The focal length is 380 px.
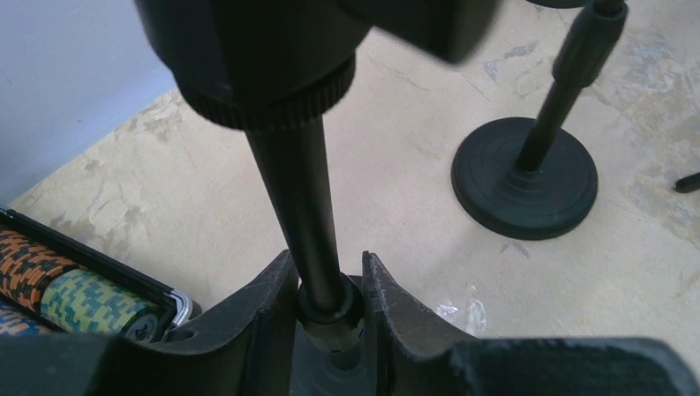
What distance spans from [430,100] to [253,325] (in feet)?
1.053

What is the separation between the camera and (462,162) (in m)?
0.306

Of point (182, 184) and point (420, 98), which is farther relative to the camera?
point (420, 98)

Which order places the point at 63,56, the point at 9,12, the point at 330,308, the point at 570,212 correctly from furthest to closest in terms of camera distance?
1. the point at 63,56
2. the point at 9,12
3. the point at 570,212
4. the point at 330,308

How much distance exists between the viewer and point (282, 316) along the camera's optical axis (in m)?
0.102

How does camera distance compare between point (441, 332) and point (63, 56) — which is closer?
point (441, 332)

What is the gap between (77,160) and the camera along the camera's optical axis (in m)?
0.369

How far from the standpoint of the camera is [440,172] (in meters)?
0.320

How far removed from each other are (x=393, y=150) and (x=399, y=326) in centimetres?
26.8

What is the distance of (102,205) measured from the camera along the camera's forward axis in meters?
0.338

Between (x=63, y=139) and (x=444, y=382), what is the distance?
46.2cm

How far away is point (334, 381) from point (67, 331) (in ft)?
0.586

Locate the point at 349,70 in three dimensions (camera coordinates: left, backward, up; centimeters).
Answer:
(0.0, -6.0, 2.0)

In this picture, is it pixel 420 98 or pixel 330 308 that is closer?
pixel 330 308

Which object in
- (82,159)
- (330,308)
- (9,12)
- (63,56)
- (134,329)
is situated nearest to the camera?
(330,308)

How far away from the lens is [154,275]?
11.75 inches

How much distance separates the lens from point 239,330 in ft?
0.249

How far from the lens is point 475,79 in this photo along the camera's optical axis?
0.369m

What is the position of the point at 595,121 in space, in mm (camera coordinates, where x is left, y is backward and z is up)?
(-215, -330, 67)

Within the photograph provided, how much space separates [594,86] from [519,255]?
0.192m

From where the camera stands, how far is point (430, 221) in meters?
0.298

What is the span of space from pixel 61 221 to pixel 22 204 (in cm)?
5.2

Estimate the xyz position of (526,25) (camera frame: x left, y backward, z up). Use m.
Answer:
(-0.187, -0.400, 0.183)
